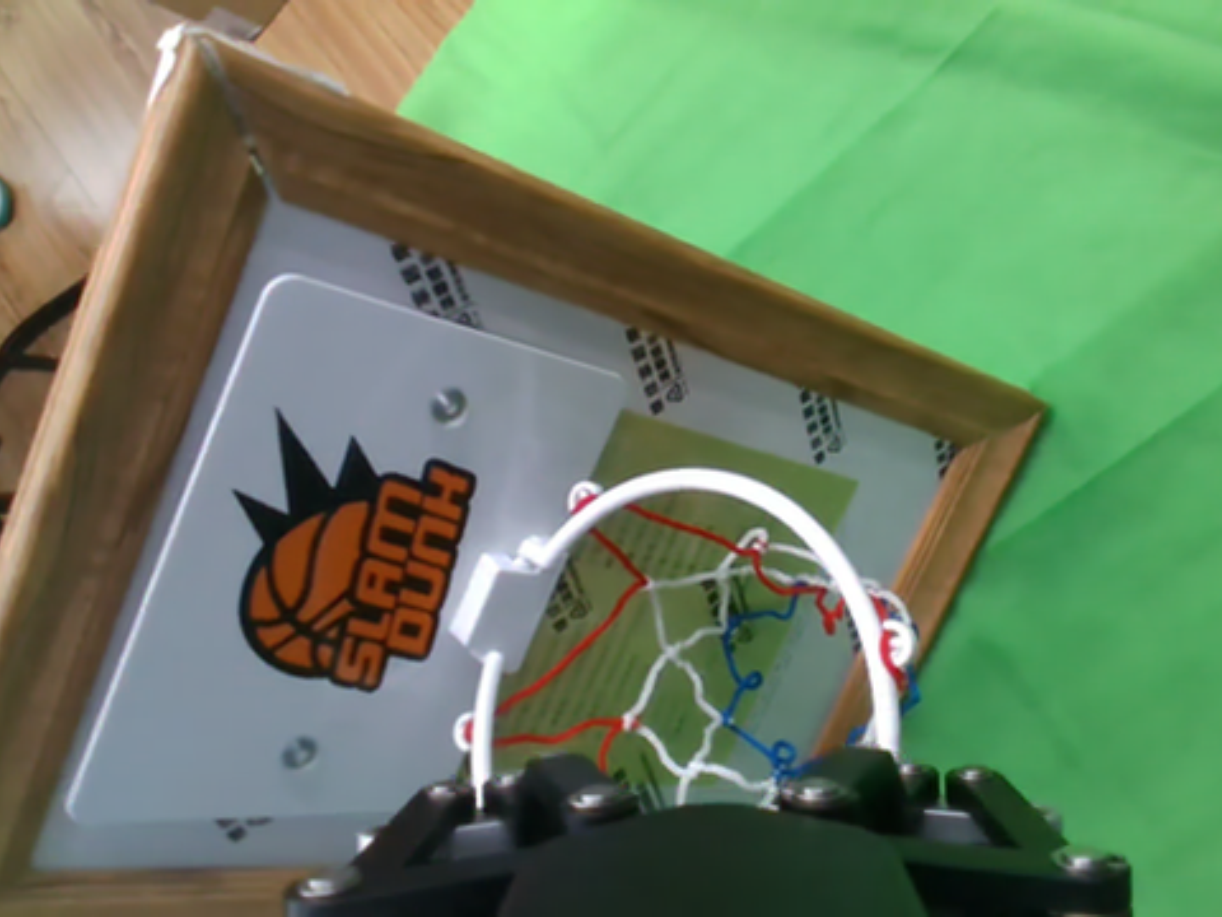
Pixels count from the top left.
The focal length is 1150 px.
**If a hand at the photo's centre retreats from the basketball, does it go left or right?**
right

**Drag the basketball horizontally toward the nearest side edge of the frame. Which of its sides is at the front, right or left?**
left

